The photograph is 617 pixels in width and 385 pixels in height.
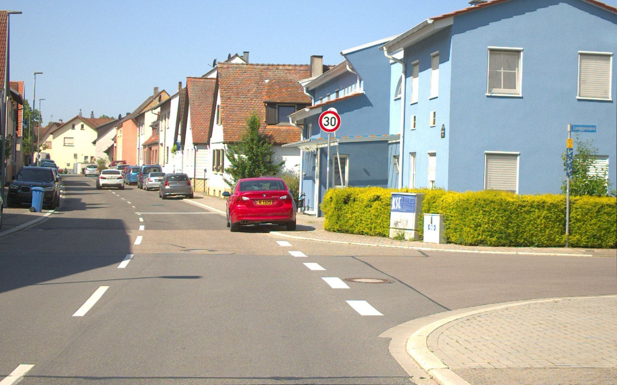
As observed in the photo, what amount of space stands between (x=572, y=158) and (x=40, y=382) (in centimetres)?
2277

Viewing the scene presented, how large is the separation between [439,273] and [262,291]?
4.25 meters

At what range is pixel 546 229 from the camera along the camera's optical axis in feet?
78.9

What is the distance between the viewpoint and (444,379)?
831 centimetres

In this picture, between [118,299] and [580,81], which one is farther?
[580,81]

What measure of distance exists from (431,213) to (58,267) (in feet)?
34.6

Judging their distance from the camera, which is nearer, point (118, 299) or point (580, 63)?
point (118, 299)

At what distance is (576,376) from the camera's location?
8499 mm

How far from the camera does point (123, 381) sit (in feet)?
27.2

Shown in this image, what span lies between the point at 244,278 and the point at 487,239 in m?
9.17

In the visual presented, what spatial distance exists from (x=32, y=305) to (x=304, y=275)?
18.0 ft

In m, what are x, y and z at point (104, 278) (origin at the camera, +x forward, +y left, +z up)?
(16.07, 2.95, -1.30)

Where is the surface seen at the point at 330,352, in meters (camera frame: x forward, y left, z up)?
(9.68, -0.21, -1.43)

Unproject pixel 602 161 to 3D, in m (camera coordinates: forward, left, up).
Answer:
(29.68, -7.98, 0.72)

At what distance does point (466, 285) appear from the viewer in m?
16.3

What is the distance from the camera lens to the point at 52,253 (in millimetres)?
20636

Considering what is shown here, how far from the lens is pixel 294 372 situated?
867cm

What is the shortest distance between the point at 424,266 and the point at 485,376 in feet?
35.3

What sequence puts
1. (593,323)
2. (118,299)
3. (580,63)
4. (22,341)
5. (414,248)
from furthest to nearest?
(580,63), (414,248), (118,299), (593,323), (22,341)

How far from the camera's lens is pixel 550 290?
1607 cm

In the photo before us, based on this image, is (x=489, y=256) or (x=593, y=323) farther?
(x=489, y=256)

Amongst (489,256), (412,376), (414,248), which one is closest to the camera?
(412,376)

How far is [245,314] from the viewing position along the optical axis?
12.2 m
